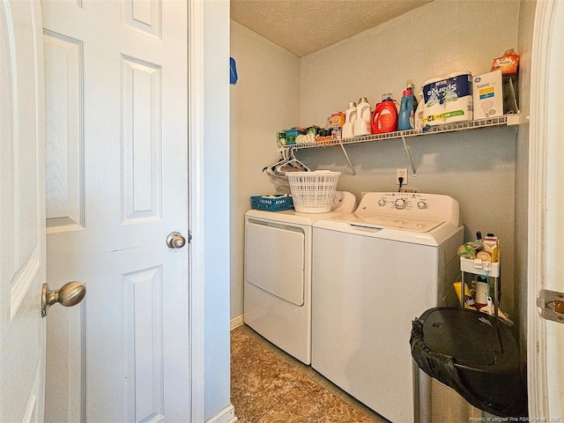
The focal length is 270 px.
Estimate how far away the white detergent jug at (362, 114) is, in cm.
197.9
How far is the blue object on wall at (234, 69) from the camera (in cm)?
184.8
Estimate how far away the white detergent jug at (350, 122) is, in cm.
205.5
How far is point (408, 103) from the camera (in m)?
1.80
